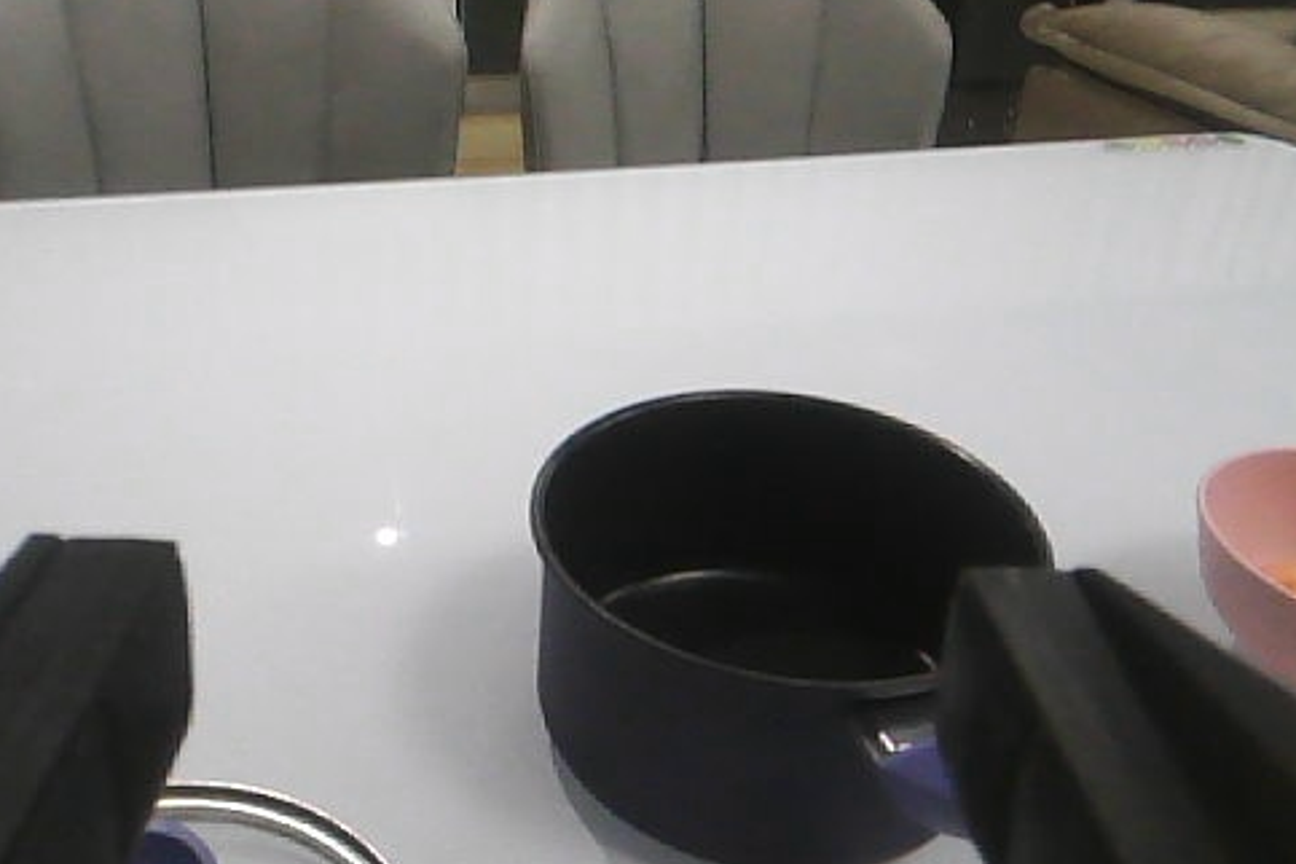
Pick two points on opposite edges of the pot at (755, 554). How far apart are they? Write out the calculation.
True size ~ 17.3 cm
Opposite edges: (674, 847), (836, 403)
Apparent size = sqrt((836 - 674)**2 + (847 - 403)**2) = 473 px
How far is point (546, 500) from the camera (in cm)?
44.8
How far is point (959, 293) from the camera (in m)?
0.830
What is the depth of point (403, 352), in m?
0.715
